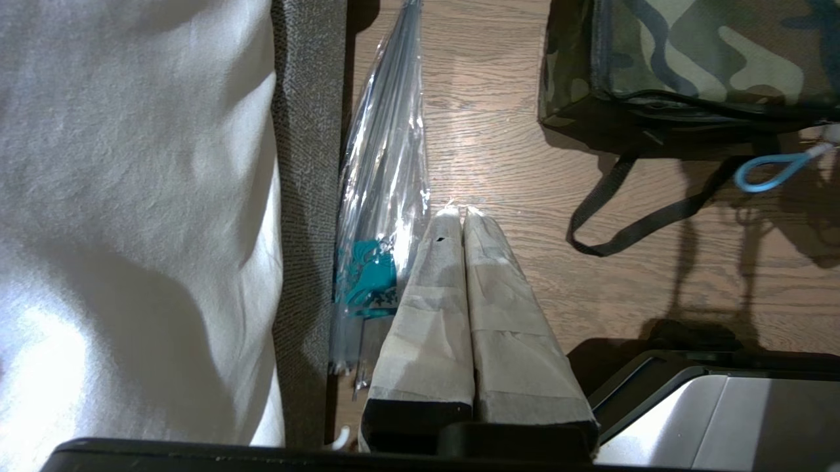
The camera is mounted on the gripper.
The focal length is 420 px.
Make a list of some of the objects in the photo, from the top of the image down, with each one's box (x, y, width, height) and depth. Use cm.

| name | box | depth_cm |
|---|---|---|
| camouflage bag | [539, 0, 301, 256] | 43.3 |
| clear plastic umbrella | [330, 0, 99, 389] | 55.4 |
| white bed sheet | [0, 0, 284, 471] | 16.5 |

